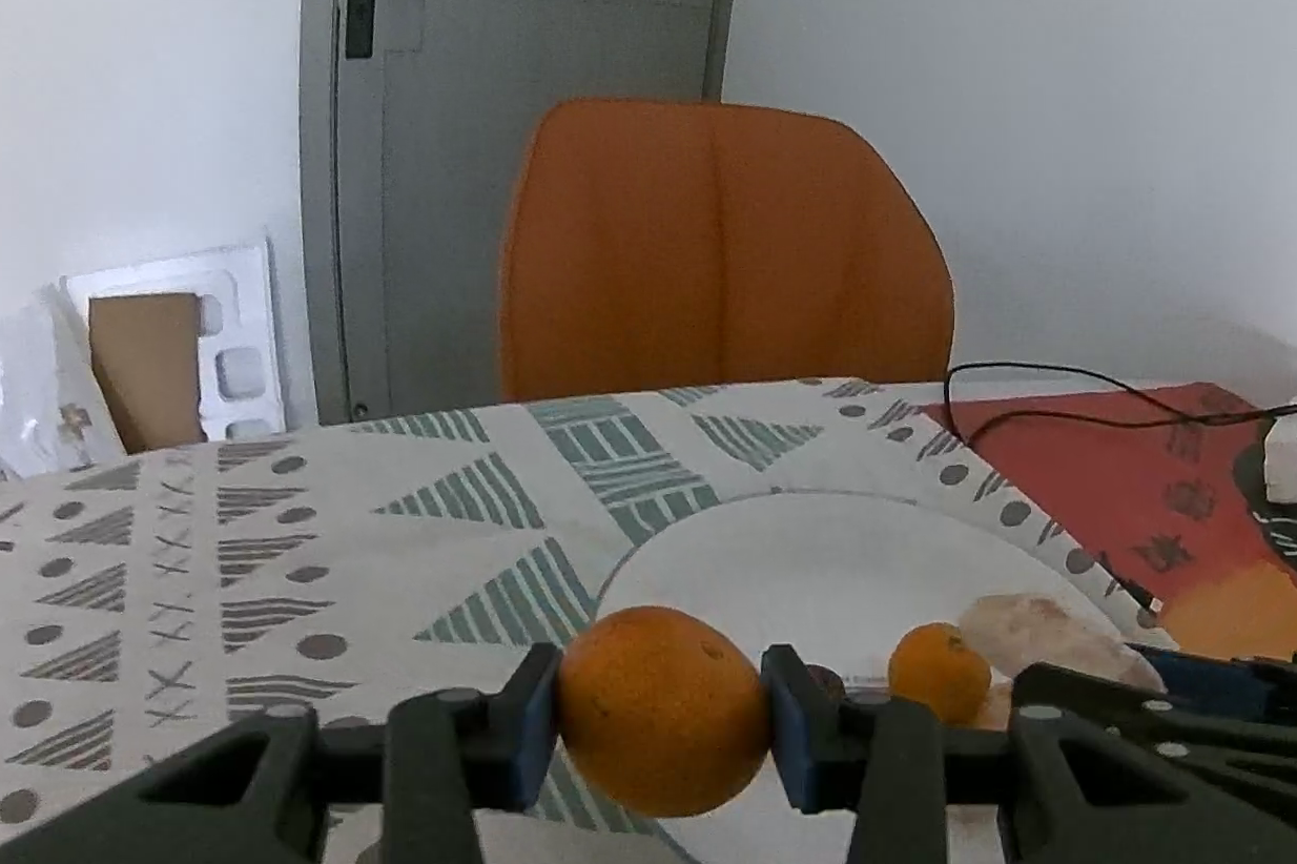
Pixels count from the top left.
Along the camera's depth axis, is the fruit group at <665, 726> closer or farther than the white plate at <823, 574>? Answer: closer
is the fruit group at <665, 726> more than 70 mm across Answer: no
